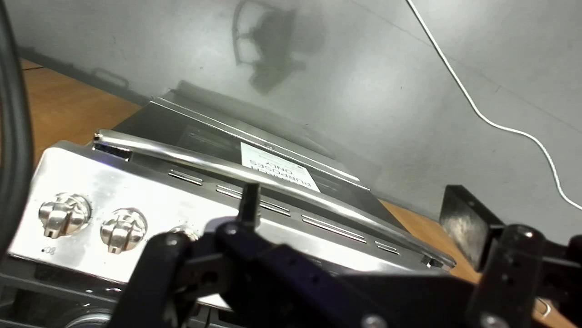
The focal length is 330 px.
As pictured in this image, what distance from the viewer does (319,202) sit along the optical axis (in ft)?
1.99

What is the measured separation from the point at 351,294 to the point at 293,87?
1301 mm

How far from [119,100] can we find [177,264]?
125.6 cm

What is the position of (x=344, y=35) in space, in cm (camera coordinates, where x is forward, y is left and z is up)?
(129.5, -20.8, 50.0)

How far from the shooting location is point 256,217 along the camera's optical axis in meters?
0.13

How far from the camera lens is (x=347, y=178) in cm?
102.6

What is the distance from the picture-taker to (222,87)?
1283 millimetres

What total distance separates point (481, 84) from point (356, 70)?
1.741ft

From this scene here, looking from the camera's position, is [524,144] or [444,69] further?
[524,144]

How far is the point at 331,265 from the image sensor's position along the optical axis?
19.83 inches

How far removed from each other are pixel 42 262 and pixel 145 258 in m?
0.40

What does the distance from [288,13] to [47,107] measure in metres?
0.84

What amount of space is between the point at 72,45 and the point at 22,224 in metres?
1.00

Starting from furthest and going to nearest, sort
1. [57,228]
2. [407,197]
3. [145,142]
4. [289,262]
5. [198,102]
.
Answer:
[407,197] > [198,102] > [145,142] > [57,228] > [289,262]

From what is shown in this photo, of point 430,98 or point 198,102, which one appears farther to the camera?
point 430,98

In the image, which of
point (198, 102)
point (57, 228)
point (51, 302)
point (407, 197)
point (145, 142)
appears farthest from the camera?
point (407, 197)

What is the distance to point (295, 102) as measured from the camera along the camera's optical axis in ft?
4.45

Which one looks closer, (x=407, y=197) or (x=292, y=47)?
(x=292, y=47)

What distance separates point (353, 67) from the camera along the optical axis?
134.1 cm

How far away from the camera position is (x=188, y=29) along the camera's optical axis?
1.19 m

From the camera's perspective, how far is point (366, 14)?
4.200ft

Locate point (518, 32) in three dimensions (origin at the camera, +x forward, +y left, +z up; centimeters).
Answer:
(132.1, -89.8, 52.2)

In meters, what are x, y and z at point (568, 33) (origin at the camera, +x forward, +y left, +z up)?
(1.346, -1.118, 0.526)
